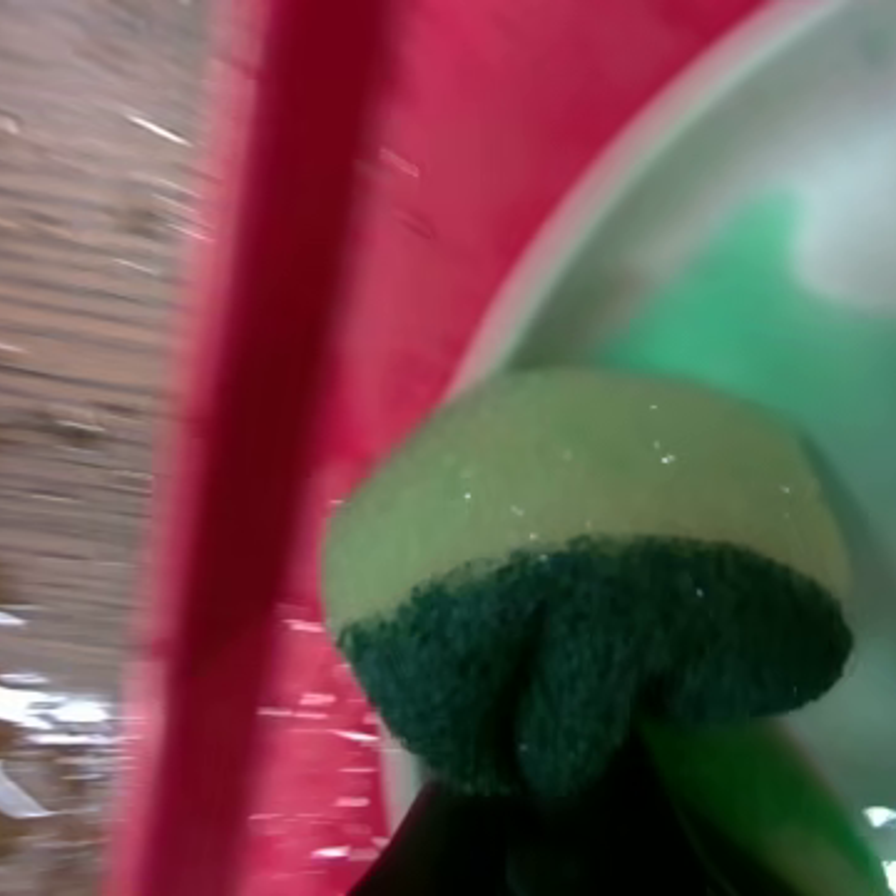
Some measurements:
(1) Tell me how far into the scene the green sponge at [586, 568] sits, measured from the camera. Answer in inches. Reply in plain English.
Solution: In this image, the depth of the green sponge at [586, 568] is roughly 3.4 inches.
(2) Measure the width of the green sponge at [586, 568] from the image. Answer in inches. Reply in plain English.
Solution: The width of the green sponge at [586, 568] is 1.7 inches.
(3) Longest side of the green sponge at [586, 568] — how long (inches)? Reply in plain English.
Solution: The real-world length of the green sponge at [586, 568] comes to approximately 2.3 inches.
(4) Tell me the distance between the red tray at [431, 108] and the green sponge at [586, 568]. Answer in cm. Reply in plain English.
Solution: The vector from the red tray at [431, 108] to the green sponge at [586, 568] has a length of 5.9 centimetres.
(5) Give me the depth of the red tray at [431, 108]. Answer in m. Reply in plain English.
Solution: The z-distance from the camera to the red tray at [431, 108] is 0.099 metres.
